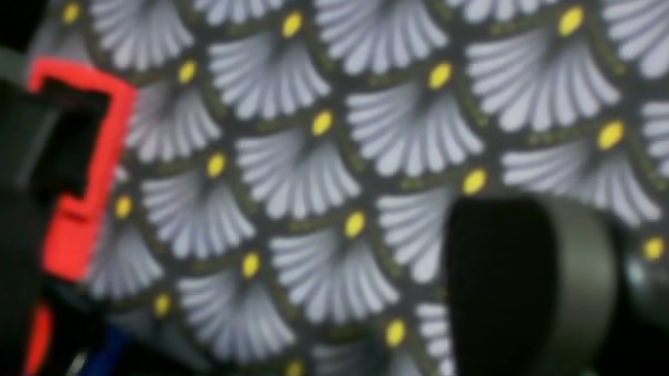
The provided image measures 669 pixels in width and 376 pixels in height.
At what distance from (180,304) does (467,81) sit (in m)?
0.090

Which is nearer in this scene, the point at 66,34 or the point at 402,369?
the point at 402,369

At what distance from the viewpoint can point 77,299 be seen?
17.9 cm

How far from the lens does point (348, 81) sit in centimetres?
16.9

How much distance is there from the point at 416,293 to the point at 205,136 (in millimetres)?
68

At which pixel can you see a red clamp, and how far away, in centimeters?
[74, 242], 17.6 centimeters

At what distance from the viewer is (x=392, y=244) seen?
16.1 centimetres

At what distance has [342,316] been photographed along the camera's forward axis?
0.525 feet

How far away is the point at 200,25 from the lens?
17.9 centimetres

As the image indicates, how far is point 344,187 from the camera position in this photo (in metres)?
0.165

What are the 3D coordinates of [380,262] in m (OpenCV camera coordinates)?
(0.011, 0.018, 0.161)

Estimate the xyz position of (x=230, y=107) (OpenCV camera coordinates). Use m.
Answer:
(-0.028, -0.021, 0.174)

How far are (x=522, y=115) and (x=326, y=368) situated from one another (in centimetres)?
7.5

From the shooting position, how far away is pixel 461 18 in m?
0.165

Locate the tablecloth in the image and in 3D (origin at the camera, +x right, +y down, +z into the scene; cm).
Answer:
[489, 39], at (3.5, -3.4, 16.4)

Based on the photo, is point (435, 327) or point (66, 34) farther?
point (66, 34)

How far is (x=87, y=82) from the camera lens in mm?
177

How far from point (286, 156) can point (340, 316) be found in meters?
0.043
